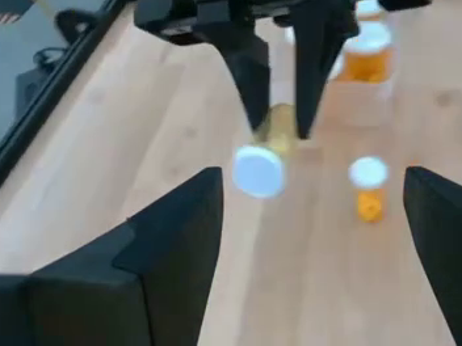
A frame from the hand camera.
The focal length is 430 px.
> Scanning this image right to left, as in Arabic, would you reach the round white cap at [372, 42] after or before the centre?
before
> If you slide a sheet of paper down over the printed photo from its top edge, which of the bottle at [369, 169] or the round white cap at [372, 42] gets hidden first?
the round white cap
